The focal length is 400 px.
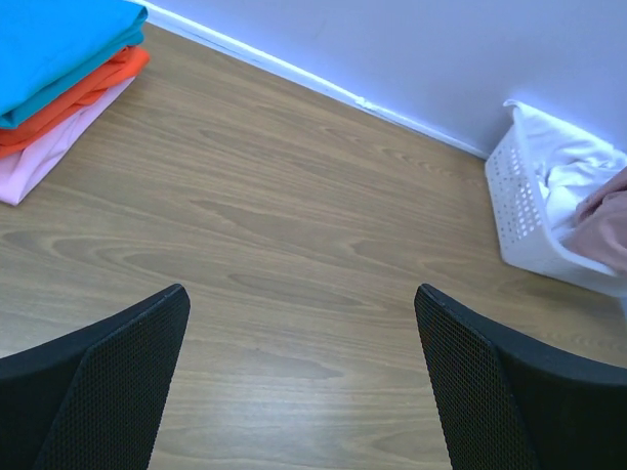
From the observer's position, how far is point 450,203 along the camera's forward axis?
1.967ft

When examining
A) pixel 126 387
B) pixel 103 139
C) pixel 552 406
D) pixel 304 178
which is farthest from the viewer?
pixel 304 178

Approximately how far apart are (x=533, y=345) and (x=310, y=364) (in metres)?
0.33

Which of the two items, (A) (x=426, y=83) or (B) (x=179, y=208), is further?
(A) (x=426, y=83)

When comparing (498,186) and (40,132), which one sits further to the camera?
(498,186)

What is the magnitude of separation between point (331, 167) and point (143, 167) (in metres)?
0.23

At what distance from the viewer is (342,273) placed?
0.46m

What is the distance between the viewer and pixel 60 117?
0.36 metres

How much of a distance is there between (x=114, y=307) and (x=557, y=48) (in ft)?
2.04

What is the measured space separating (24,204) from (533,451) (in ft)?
1.32

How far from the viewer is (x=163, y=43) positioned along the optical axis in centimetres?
49.0

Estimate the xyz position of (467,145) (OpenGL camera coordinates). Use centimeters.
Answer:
(26.4, 15.3, -68.6)

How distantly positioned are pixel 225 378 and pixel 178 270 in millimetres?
108

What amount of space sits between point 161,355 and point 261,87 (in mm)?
469

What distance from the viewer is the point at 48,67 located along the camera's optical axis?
30.8cm

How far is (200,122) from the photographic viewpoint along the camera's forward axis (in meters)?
0.46

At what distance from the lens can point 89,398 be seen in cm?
8.6

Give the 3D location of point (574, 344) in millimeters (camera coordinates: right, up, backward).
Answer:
(389, -163, -585)

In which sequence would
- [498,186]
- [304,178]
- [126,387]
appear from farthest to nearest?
[498,186] → [304,178] → [126,387]

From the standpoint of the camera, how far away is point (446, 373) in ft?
0.38

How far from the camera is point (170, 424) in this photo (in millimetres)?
317

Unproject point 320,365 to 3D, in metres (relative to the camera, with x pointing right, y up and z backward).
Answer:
(0.007, -0.129, -0.396)

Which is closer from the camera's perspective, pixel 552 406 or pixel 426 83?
pixel 552 406
